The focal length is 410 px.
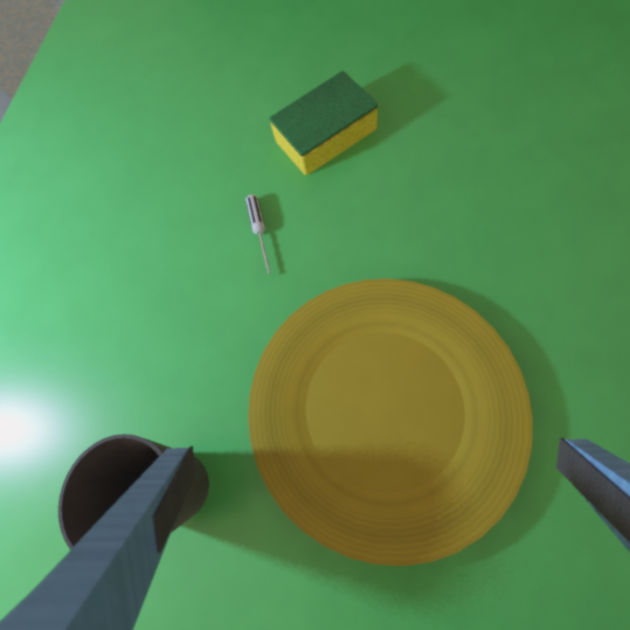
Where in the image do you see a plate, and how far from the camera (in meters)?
(390, 422), 0.393 meters

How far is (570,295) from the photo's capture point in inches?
16.35

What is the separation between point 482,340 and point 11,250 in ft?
1.896

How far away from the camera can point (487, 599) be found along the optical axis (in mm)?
343

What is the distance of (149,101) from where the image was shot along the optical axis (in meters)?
0.575

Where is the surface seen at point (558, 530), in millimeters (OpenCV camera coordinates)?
(209, 185, 353)

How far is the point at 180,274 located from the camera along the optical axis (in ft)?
1.571

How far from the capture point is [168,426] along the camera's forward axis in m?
0.423

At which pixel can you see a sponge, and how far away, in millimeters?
[325, 122], 474 millimeters

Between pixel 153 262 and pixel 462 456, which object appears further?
pixel 153 262

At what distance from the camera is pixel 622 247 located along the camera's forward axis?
0.425 metres

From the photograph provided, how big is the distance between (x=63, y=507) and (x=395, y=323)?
1.070 ft

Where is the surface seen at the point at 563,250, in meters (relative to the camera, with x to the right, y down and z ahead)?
(0.261, -0.068, 0.431)

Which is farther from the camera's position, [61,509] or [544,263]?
[544,263]

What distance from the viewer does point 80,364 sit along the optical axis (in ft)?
1.502

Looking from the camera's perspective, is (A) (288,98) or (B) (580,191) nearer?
(B) (580,191)

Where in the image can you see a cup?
(111, 479)

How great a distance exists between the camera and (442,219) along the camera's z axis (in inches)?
18.11

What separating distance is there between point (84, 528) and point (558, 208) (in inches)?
21.33

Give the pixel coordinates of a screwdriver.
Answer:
(257,221)

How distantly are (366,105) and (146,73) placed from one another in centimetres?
34.7
